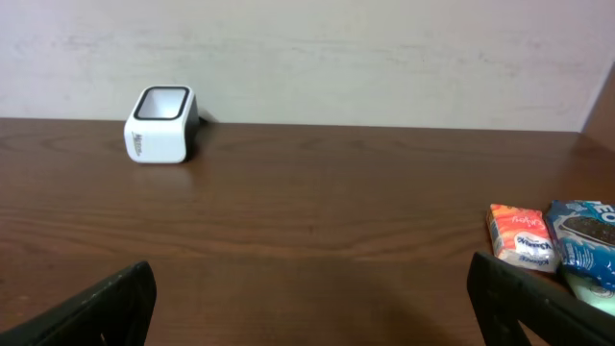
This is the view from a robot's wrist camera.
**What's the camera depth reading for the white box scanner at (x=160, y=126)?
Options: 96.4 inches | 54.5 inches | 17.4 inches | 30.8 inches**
17.4 inches

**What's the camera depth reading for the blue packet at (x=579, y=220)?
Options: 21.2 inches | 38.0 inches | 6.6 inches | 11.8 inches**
11.8 inches

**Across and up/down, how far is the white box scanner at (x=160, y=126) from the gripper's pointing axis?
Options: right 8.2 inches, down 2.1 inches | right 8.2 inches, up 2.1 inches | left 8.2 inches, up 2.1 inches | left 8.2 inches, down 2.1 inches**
left 8.2 inches, down 2.1 inches

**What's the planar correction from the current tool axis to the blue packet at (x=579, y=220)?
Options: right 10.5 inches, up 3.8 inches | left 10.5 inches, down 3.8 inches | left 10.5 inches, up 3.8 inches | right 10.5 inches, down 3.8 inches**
right 10.5 inches, down 3.8 inches

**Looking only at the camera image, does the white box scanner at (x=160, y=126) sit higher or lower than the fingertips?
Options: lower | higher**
higher

